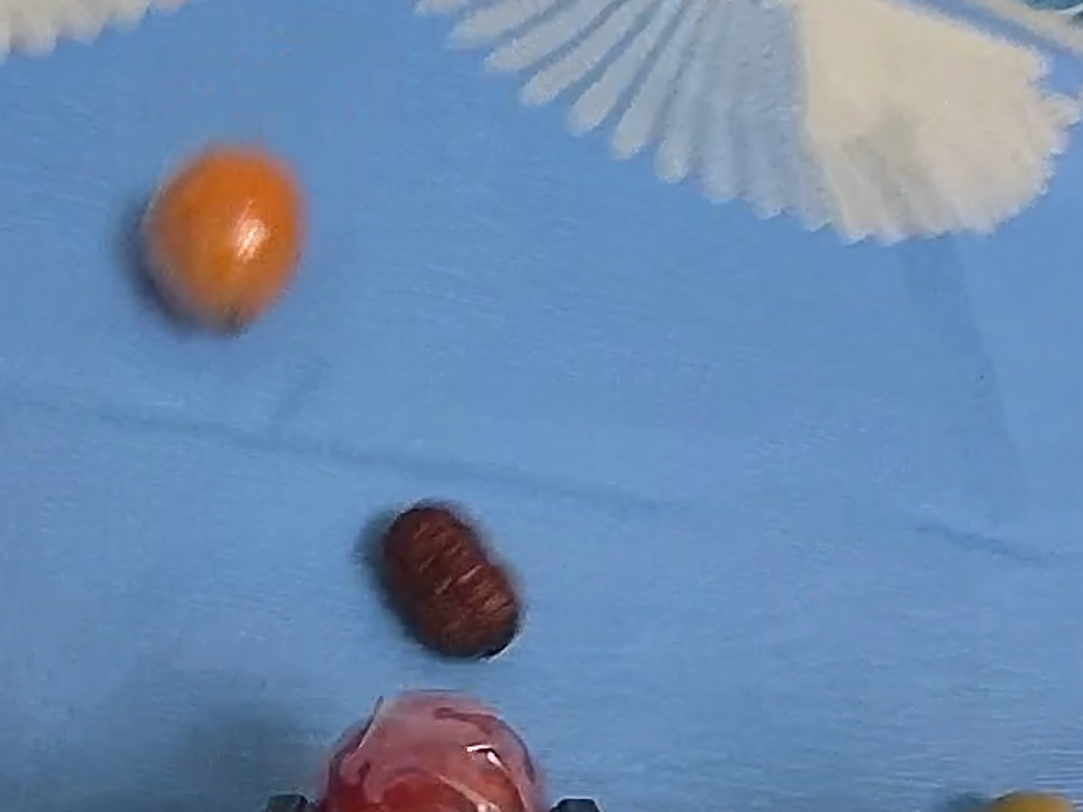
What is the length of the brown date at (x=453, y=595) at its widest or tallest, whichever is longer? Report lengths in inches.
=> About 1.4 in.
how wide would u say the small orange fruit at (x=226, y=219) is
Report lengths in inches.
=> About 1.6 in.
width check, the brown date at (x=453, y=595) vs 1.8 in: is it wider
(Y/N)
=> N.
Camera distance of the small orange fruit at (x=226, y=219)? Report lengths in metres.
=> About 0.264 m.
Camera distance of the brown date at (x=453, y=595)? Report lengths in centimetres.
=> About 24.5 cm.
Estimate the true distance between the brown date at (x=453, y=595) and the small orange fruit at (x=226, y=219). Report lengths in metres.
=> About 0.099 m.
